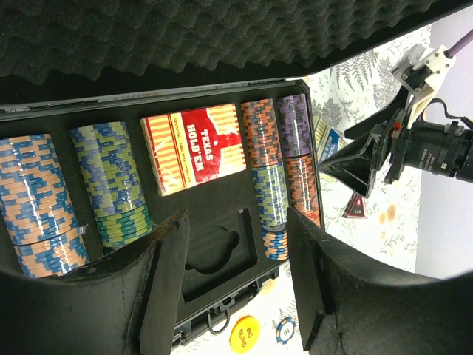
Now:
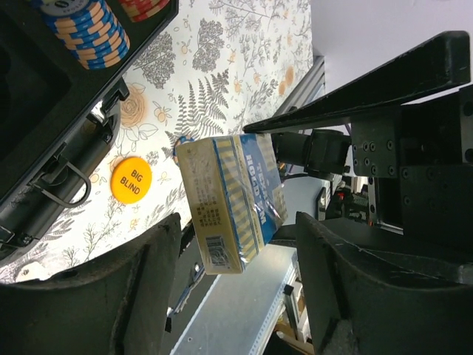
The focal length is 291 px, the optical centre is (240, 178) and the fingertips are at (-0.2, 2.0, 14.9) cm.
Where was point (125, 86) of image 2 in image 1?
[277, 271]
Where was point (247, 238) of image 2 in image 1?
out of view
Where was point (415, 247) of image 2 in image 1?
out of view
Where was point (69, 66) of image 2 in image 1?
[260, 253]
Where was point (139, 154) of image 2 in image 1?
[257, 317]
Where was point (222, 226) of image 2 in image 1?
out of view
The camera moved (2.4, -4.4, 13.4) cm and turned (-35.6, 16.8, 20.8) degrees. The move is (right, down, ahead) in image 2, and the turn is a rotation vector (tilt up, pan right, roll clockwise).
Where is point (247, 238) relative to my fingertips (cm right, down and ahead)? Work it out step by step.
Same point in image 1: out of view, so can't triangulate
Depth by eye ≈ 14.3 cm
Right of the camera = (x − centre x) × depth ÷ focal length = (247 − 240) × 14.3 ÷ 291 = 0.3 cm
Down from the camera = (y − centre y) × depth ÷ focal length = (238 − 178) × 14.3 ÷ 291 = 2.9 cm
Offset = (right, down, depth) − fingertips = (0.3, 2.9, 14.3) − (-0.2, 2.0, 14.9) = (0.5, 0.9, -0.6) cm
If I closed now, would that point be between the fingertips? yes
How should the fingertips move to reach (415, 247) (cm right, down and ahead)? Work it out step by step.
Same point in image 1: out of view, so can't triangulate
Depth by eye ≈ 13.6 cm
Right of the camera = (x − centre x) × depth ÷ focal length = (415 − 240) × 13.6 ÷ 291 = 8.2 cm
Down from the camera = (y − centre y) × depth ÷ focal length = (247 − 178) × 13.6 ÷ 291 = 3.2 cm
Offset = (right, down, depth) − fingertips = (8.2, 3.2, 13.6) − (-0.2, 2.0, 14.9) = (8.4, 1.2, -1.3) cm
If I closed now, would that point be between the fingertips? no
